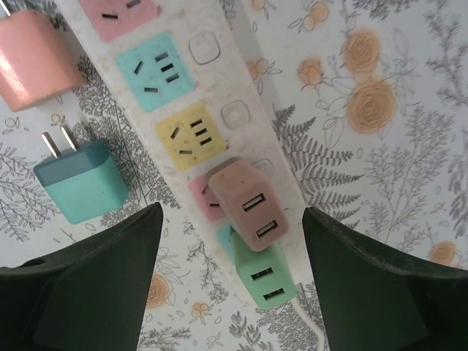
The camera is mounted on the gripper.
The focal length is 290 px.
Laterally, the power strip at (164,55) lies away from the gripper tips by 38 millimetres left.
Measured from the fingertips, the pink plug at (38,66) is 132 millimetres away.
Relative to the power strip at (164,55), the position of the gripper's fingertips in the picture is lower.
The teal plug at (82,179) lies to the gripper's left.
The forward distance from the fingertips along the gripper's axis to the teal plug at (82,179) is 32 millimetres.
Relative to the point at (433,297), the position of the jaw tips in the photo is higher.
